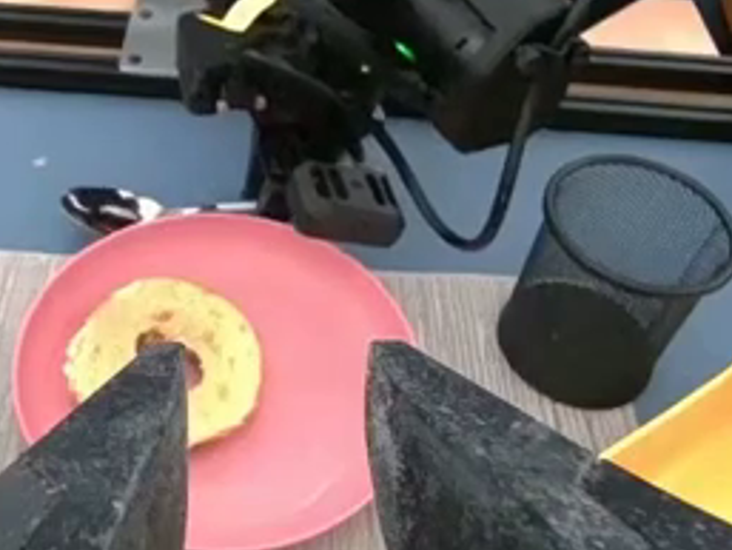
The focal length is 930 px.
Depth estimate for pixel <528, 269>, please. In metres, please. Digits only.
0.489
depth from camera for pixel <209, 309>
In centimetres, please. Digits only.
47.5
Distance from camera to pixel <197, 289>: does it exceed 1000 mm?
No
